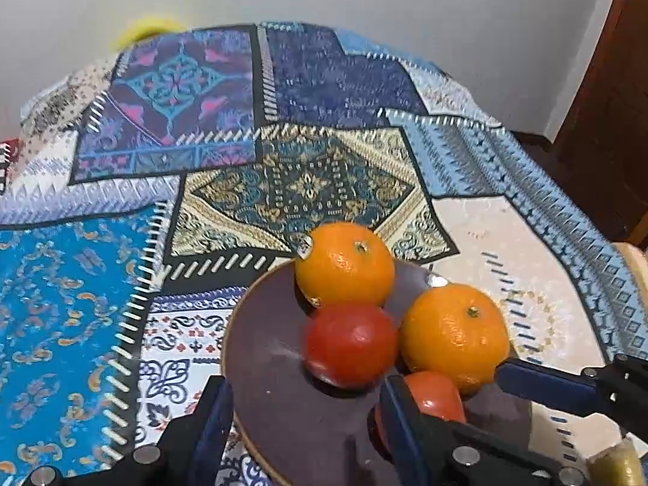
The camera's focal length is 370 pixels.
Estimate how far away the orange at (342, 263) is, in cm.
23.2
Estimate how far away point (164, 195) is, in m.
0.32
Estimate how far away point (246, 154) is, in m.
0.35
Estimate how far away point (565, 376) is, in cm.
13.4
